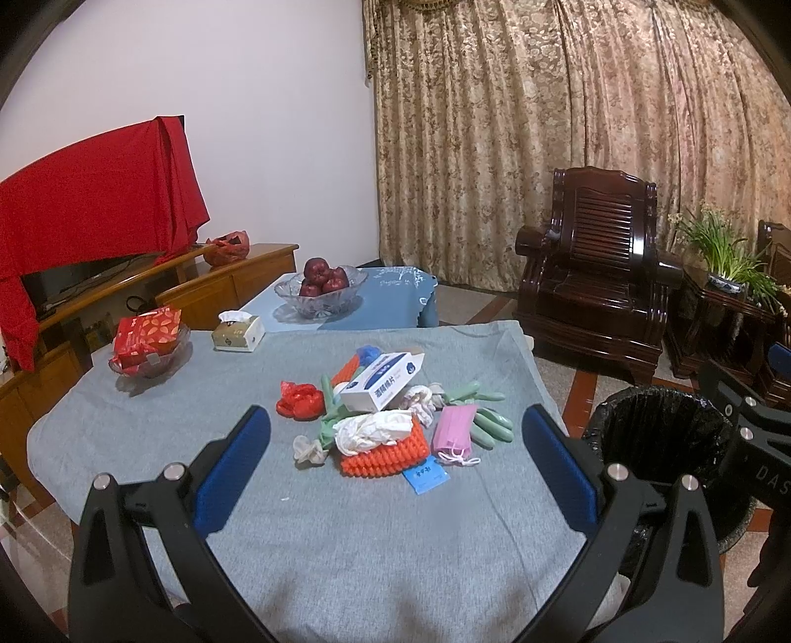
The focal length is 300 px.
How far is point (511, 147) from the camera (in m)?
1.830
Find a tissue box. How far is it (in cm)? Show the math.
Location: (385, 378)
Edge pixels: (350, 409), (411, 353)
Span in pixels = sqrt((411 - 350)**2 + (409 - 353)**2) = 83 px
True span ~ 11.6 cm
Distance from the camera = focal length * true span / span in pixels = 300 * 11.6 / 83 = 41.9 cm
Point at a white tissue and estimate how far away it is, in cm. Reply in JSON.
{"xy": [358, 434], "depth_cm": 34.5}
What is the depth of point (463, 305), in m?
2.143
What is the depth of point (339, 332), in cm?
69.6
